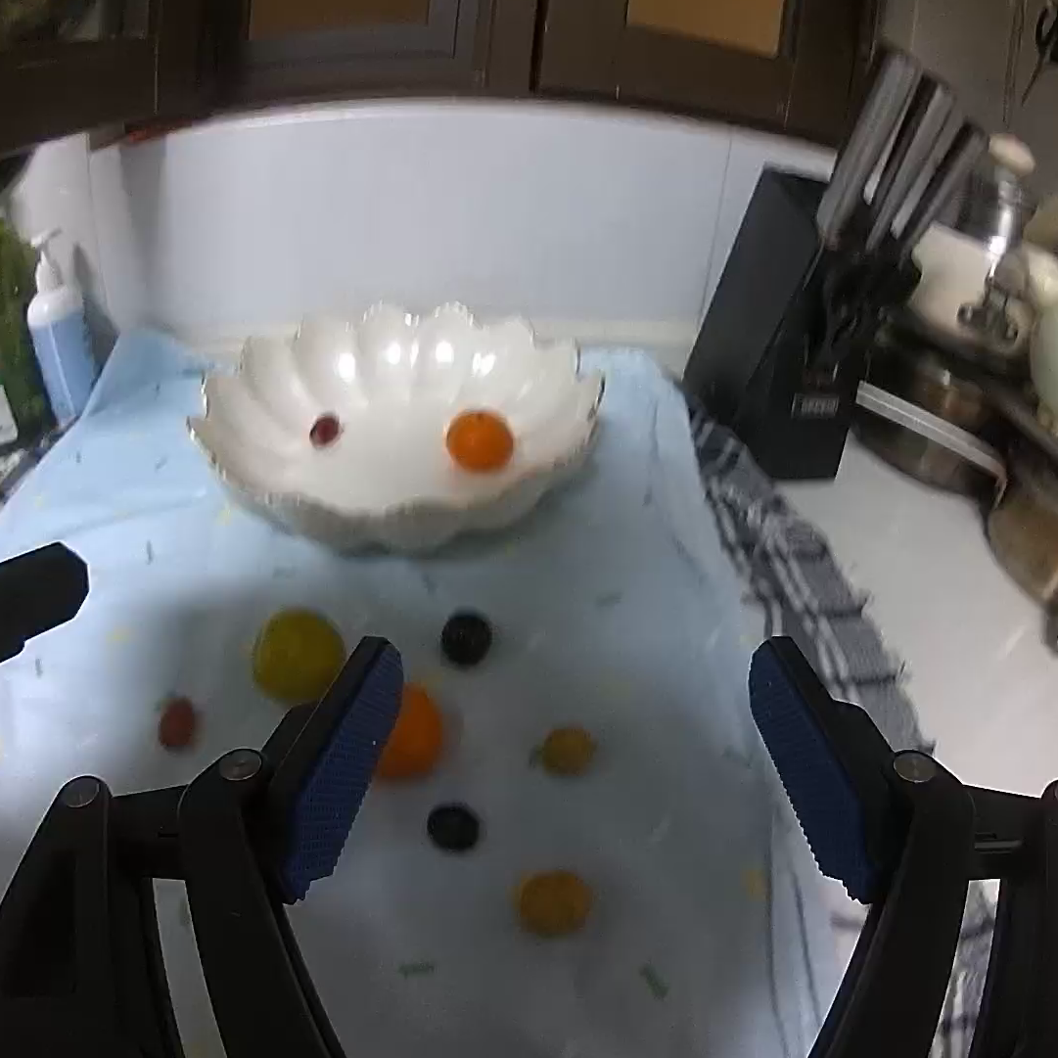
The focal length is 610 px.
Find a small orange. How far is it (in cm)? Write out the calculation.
Pixel: (478, 435)
Edges: (445, 440), (513, 440)
Size in pixels = 513 - 445 = 68 px
Actual size ~ 4.7 cm
Distance from the camera = focal length * actual size / size in pixels = 610 * 4.7 / 68 = 42.2 cm
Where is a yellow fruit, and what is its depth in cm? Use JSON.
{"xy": [299, 651], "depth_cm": 24.5}
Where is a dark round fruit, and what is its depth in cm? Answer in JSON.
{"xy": [450, 827], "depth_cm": 21.3}
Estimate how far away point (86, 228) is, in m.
0.389
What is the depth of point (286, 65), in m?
0.468
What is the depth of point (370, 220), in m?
0.466
